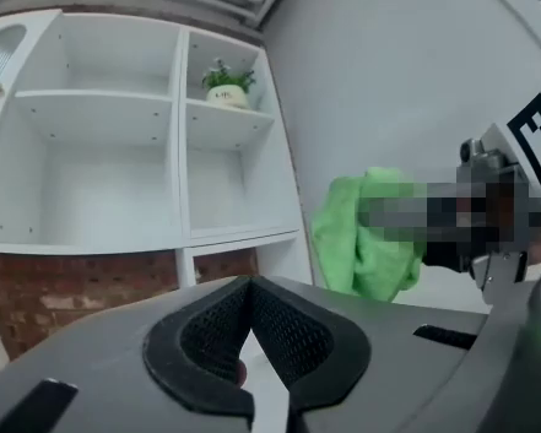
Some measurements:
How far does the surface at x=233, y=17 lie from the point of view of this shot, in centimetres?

Roughly 75.9cm.

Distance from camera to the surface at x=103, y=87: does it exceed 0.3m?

Yes.

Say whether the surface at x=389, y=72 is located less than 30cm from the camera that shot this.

No.

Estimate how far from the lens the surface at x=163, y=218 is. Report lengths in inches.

Roughly 20.0in.

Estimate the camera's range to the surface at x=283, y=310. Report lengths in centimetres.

Roughly 8.5cm.

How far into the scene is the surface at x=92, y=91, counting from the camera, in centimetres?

Roughly 22.2cm.

